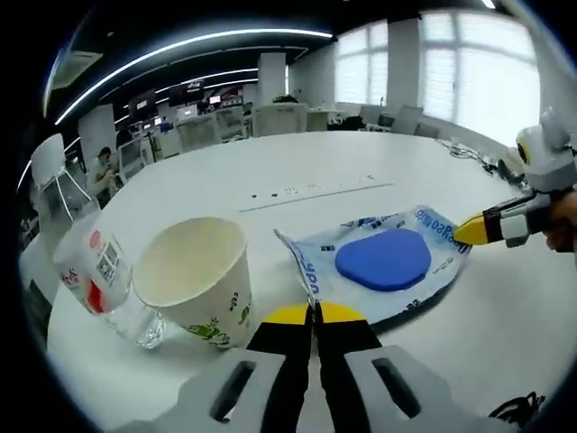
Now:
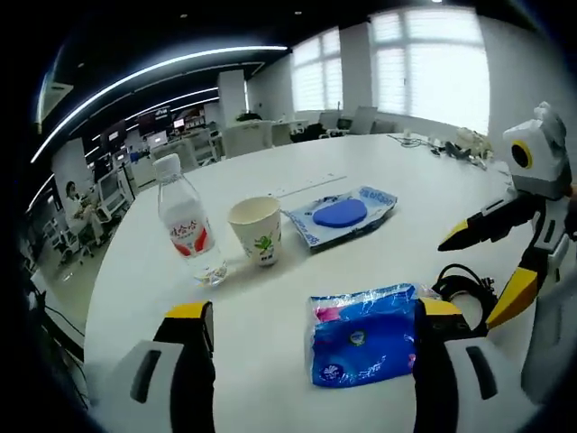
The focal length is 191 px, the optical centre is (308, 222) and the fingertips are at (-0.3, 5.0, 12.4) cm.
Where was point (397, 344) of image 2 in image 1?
out of view
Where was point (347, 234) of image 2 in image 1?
[400, 313]
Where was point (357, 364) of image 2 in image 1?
out of view
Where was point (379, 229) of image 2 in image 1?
[447, 297]
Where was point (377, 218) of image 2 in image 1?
[449, 280]
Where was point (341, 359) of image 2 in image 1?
out of view
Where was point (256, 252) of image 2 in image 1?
[196, 336]
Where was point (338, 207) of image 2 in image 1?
[382, 244]
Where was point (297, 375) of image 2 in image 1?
out of view
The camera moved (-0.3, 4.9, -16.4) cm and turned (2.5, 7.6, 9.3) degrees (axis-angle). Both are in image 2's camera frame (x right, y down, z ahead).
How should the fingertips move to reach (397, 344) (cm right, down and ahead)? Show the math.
Match in image 1: out of view, so can't triangulate
Estimated depth ≈ 14.7 cm
Right of the camera ≈ 8.8 cm
Down from the camera ≈ 12.1 cm
From the fingertips = (right, down, depth) - fingertips = (8.8, 12.1, 14.7) - (-0.3, 5.0, 12.4) = (9.1, 7.1, 2.3) cm
Would the fingertips close on that exact spot? no
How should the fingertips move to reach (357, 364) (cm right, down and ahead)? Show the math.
Match in image 1: out of view, so can't triangulate
Estimated depth ≈ 13.7 cm
Right of the camera ≈ 4.6 cm
Down from the camera ≈ 13.2 cm
From the fingertips = (right, down, depth) - fingertips = (4.6, 13.2, 13.7) - (-0.3, 5.0, 12.4) = (4.9, 8.2, 1.3) cm
Would the fingertips close on that exact spot? no
